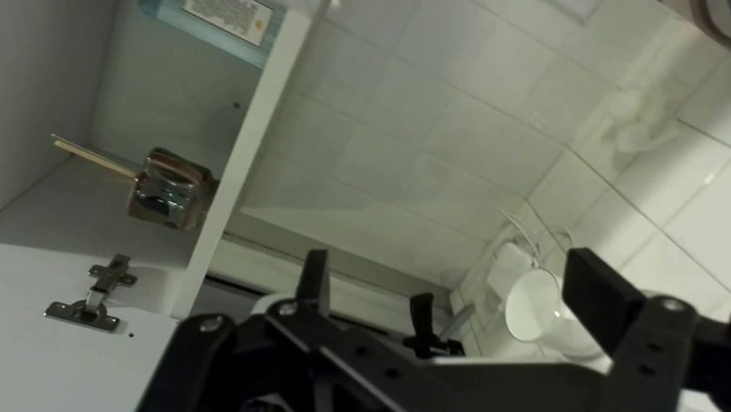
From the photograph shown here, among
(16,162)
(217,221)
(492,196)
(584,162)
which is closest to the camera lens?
(217,221)

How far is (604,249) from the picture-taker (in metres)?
0.568

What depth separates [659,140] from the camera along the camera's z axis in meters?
0.536

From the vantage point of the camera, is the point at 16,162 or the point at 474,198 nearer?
the point at 16,162

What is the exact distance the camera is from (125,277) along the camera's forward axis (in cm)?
54.6

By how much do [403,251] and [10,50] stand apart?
0.637 meters

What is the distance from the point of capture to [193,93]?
691 millimetres

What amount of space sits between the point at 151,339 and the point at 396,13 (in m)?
0.526

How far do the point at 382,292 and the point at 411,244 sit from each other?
0.118 meters

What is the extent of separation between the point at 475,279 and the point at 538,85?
14.45 inches

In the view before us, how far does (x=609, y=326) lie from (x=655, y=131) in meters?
0.526

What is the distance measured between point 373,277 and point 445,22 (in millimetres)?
479

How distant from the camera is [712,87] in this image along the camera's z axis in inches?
19.54

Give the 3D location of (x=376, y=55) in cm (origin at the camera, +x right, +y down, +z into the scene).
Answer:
(1.7, -22.4, 64.9)

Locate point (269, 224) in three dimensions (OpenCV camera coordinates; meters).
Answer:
(-0.184, 0.036, 0.841)

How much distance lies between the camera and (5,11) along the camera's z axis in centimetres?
42.8

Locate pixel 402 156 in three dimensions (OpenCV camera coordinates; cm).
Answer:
(6.2, -8.4, 73.3)

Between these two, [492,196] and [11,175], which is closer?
[11,175]

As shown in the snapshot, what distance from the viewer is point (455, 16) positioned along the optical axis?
0.607 metres

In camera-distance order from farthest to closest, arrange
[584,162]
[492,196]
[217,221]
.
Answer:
[492,196] → [584,162] → [217,221]

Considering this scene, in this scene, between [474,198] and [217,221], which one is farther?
[474,198]

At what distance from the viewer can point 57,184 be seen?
2.059 ft

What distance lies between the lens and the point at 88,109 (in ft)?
2.188
